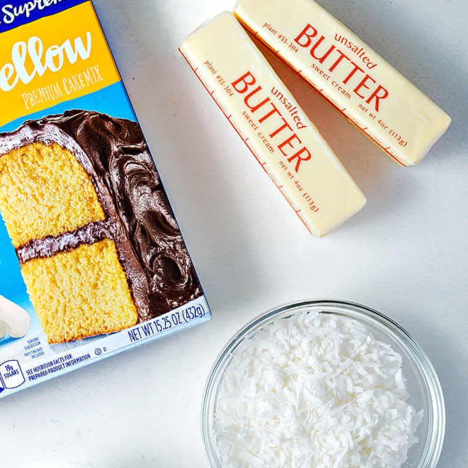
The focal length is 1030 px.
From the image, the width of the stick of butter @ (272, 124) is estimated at 0.032 m.
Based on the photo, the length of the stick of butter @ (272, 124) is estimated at 0.120 m.
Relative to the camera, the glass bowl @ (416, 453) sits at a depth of 0.535 m.
